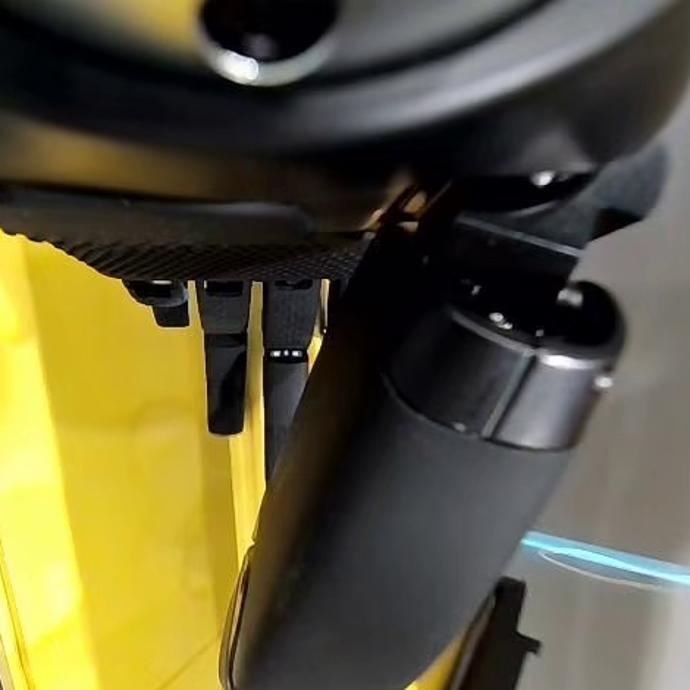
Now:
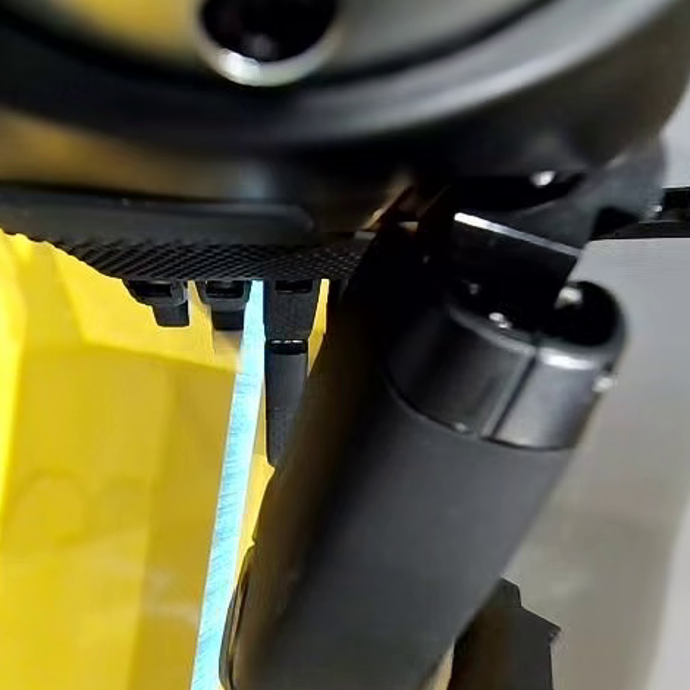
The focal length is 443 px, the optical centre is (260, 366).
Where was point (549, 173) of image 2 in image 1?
on the gripper
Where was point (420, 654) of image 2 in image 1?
on the gripper
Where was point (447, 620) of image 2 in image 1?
on the gripper
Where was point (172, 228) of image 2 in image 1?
on the gripper
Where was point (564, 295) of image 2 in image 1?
on the gripper
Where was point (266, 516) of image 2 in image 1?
on the gripper
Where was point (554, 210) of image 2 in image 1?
on the gripper
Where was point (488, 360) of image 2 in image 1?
on the gripper
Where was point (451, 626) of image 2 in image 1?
on the gripper
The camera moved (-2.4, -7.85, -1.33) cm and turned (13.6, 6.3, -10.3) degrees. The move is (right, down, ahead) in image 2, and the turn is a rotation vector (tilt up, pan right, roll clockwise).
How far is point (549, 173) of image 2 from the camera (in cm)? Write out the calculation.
Match in image 1: it moves with the camera, so can't triangulate
Depth by eye ≈ 5.1 cm
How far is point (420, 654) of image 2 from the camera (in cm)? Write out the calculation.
Match in image 1: it moves with the camera, so can't triangulate
Depth by eye ≈ 7.1 cm
